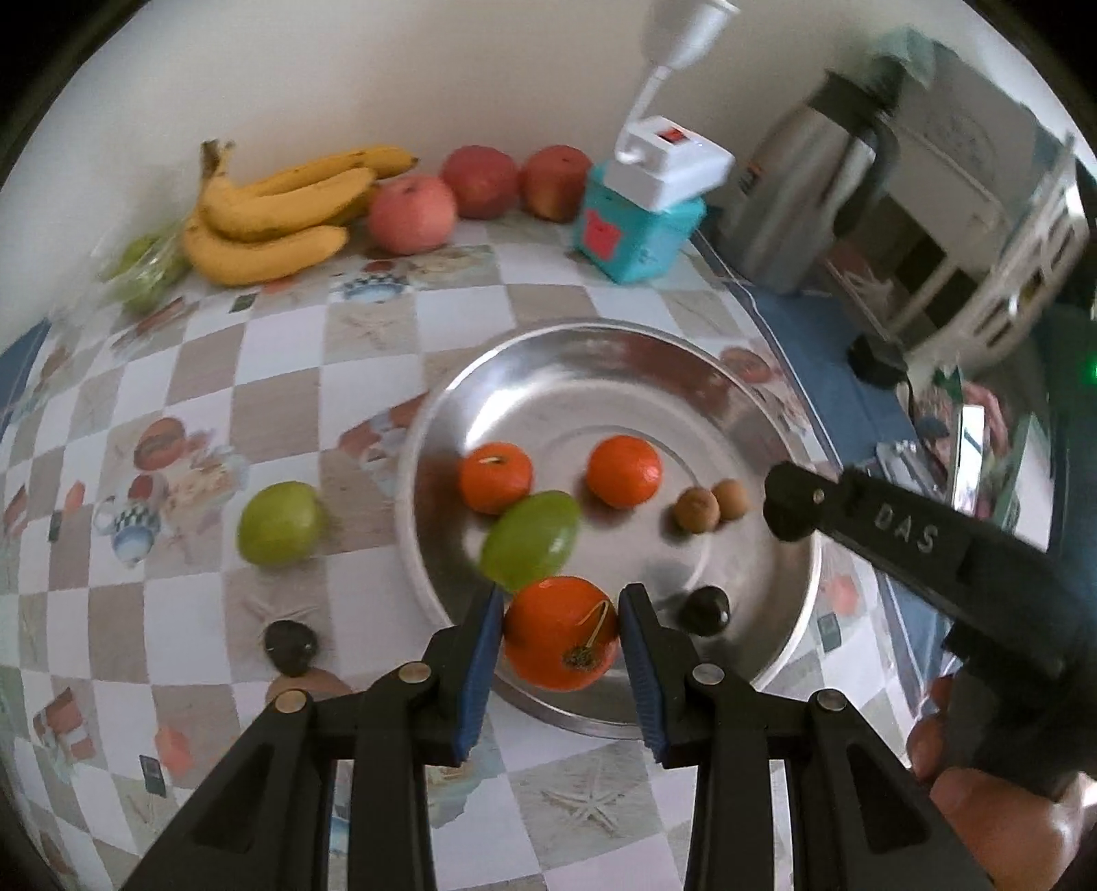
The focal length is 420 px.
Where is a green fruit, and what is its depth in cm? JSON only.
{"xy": [530, 542], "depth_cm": 18.1}
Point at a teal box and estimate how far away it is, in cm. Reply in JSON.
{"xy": [638, 234], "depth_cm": 26.8}
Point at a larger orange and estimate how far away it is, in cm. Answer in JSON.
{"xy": [559, 635], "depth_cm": 10.7}
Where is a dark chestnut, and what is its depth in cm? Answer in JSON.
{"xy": [292, 645], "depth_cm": 15.2}
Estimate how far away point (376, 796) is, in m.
0.045
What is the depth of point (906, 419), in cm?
34.8
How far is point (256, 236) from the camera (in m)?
0.223
